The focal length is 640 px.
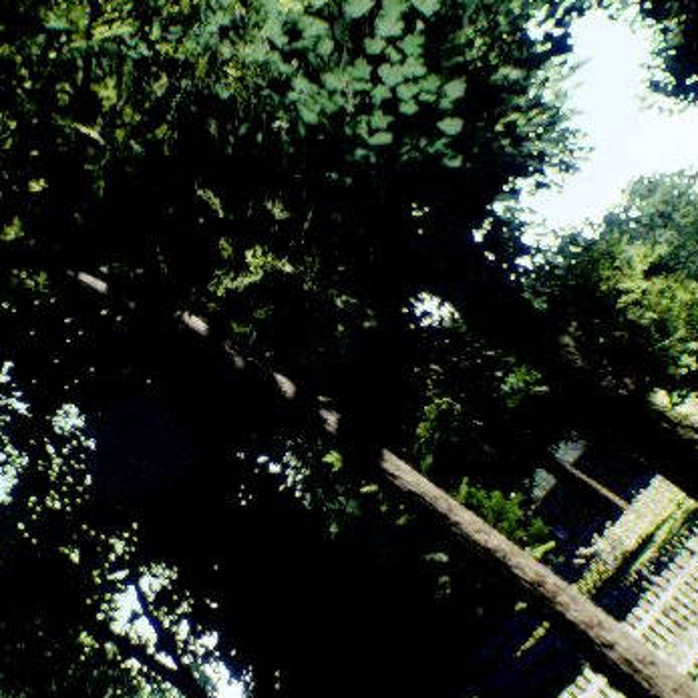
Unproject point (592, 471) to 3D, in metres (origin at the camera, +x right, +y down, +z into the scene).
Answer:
(24.43, 13.13, 71.89)

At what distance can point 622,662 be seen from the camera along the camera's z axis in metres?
7.80

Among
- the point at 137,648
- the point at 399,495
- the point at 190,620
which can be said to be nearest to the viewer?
the point at 399,495

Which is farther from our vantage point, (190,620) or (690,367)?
(190,620)

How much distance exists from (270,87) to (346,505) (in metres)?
58.4

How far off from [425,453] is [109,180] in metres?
43.0

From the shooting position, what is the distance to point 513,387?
53.6 metres

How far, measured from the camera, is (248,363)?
9790mm

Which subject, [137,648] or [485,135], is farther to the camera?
[485,135]

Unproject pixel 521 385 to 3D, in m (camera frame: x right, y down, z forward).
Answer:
(12.84, 3.06, 53.21)

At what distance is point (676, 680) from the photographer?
302 inches

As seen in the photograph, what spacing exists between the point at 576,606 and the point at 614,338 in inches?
457

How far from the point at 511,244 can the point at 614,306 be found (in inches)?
753

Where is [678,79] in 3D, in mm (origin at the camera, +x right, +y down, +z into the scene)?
(19585, -16367, 44666)

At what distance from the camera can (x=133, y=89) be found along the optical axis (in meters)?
10.8

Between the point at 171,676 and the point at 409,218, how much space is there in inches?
590

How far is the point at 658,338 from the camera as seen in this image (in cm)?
1738

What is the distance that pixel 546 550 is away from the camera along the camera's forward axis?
50.0m

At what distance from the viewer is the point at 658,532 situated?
32861 mm

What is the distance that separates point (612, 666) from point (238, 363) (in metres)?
6.12

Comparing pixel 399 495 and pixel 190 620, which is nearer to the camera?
pixel 399 495

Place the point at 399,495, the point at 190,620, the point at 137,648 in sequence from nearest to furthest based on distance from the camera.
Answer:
the point at 399,495 < the point at 137,648 < the point at 190,620

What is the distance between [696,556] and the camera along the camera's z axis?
1302cm
